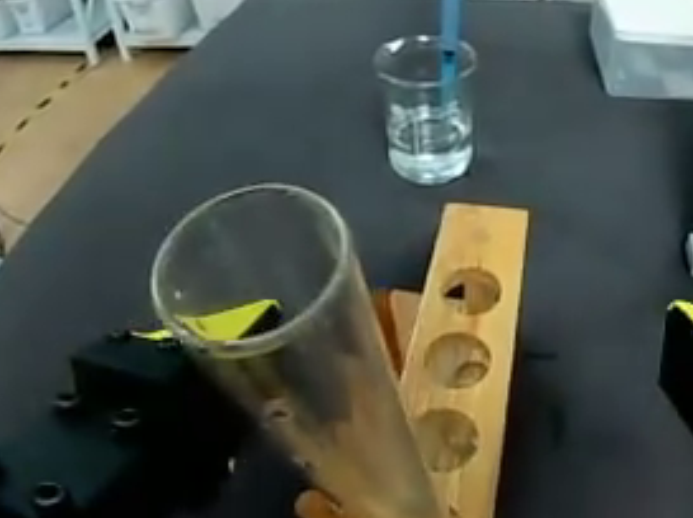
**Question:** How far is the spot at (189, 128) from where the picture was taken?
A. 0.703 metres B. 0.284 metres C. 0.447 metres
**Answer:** C. 0.447 metres

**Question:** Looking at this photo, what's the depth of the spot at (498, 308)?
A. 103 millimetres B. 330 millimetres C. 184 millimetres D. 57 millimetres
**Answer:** C. 184 millimetres

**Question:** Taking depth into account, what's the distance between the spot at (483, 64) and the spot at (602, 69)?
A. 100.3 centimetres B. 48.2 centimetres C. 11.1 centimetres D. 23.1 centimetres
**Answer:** C. 11.1 centimetres

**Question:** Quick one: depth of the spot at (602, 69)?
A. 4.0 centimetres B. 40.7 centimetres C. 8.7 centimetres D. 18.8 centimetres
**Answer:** B. 40.7 centimetres

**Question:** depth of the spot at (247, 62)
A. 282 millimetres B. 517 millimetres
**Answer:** B. 517 millimetres

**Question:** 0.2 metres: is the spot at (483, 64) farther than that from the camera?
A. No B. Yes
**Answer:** B. Yes

